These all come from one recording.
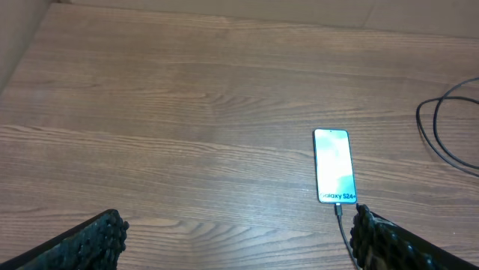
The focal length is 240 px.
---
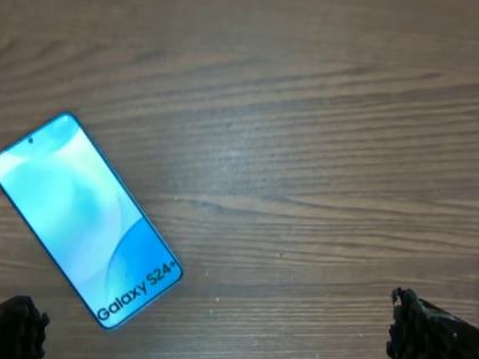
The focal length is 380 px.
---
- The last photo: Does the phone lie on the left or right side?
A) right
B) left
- B
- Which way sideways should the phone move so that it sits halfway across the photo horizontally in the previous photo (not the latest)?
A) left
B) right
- A
